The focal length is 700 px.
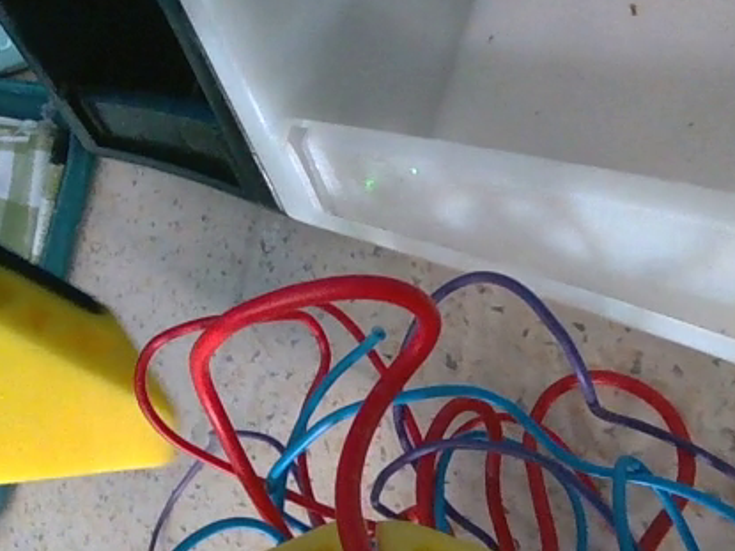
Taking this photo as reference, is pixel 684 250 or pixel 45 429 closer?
pixel 684 250

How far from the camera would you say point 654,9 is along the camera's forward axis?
144 mm

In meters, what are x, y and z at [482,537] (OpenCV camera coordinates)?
(0.025, 0.058, 0.151)

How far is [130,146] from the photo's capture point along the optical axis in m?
0.228

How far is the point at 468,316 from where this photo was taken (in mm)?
166

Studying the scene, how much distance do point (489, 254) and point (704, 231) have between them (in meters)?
0.039

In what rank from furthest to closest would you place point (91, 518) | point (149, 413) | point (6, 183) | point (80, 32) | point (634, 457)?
point (6, 183) > point (91, 518) > point (80, 32) > point (149, 413) > point (634, 457)

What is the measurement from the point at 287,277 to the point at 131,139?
7.1 cm

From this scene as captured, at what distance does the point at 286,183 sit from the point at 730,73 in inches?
3.62

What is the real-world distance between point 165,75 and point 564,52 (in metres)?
0.153

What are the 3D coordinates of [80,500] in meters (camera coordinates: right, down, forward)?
(-0.117, 0.091, 0.277)

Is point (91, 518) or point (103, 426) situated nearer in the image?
point (103, 426)

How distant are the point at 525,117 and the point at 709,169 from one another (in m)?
0.044

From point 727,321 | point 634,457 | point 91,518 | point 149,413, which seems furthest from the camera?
point 91,518

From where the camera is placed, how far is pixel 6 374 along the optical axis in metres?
0.152

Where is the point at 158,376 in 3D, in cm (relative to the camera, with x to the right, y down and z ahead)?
(-7.6, 3.7, 25.2)

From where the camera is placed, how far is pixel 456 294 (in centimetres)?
16.9

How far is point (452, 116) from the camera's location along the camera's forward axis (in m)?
0.176

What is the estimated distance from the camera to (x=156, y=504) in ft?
0.788

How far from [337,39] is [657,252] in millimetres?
86

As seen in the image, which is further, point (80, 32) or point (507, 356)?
point (80, 32)

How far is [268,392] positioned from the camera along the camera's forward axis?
210 millimetres

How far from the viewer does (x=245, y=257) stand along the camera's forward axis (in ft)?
0.752
